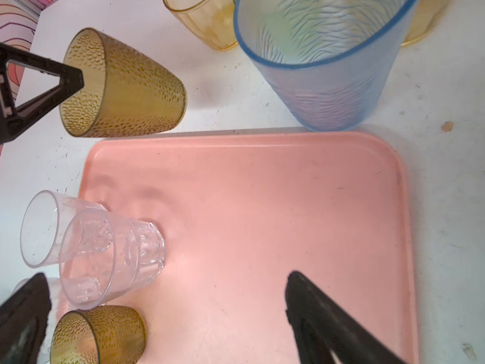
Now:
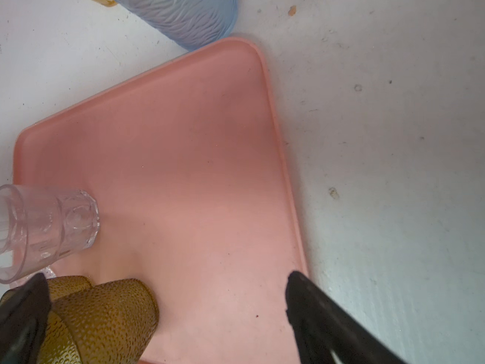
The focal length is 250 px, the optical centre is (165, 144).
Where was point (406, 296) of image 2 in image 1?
out of view
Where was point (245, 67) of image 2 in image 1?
[373, 167]
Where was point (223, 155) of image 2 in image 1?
[326, 251]
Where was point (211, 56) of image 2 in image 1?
[332, 142]
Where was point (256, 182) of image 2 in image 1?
[365, 298]
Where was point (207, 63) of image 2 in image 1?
[324, 147]
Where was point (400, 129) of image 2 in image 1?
out of view
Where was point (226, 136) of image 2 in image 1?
[334, 232]
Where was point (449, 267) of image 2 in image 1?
out of view
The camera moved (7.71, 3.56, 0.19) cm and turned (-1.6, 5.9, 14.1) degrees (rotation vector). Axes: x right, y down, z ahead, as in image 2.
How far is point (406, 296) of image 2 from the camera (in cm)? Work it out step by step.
Match in image 1: out of view, so can't triangulate
Depth ≈ 15.2 cm
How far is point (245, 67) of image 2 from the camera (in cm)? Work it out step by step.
Match in image 1: (373, 167)
Lens distortion: small, but non-square pixels can throw off triangulation
Depth ≈ 21.8 cm
